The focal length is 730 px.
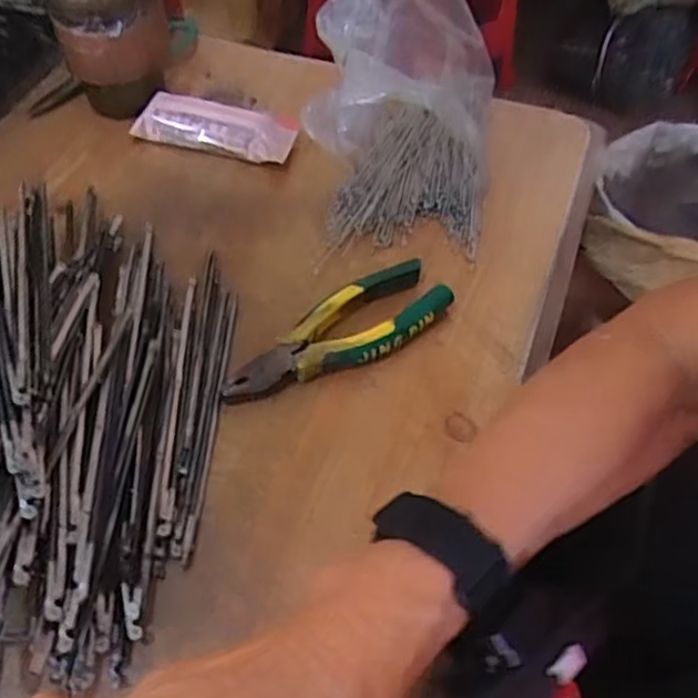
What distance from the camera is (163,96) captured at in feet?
1.895

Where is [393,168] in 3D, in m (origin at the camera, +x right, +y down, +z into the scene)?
(0.034, -0.138, 0.560)

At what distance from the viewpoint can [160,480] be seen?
387 millimetres

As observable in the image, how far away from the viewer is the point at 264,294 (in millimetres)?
485

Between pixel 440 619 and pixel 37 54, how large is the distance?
61.1 centimetres

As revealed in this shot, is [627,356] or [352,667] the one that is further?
[627,356]

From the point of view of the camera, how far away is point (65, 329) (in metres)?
0.408

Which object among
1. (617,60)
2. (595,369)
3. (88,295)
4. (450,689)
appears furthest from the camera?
(617,60)

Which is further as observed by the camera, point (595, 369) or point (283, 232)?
point (283, 232)

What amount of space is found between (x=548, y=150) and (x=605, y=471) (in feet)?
1.182

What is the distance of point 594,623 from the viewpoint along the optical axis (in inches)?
19.33

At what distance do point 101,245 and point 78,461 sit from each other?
0.609 ft

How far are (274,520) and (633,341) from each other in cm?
20.1

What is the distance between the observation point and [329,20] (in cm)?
56.5

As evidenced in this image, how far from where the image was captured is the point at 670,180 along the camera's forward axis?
86.0cm

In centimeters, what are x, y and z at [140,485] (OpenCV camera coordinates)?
(-11.0, 7.2, 37.9)

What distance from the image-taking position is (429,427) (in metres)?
0.426

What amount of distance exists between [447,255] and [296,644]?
1.055ft

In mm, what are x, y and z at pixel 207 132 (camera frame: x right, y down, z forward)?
(-112, -172, 574)

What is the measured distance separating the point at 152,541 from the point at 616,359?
0.241 metres

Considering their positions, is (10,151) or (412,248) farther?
(10,151)

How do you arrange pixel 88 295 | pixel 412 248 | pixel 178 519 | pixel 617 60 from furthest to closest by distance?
1. pixel 617 60
2. pixel 412 248
3. pixel 88 295
4. pixel 178 519

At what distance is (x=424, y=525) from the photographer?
0.989ft
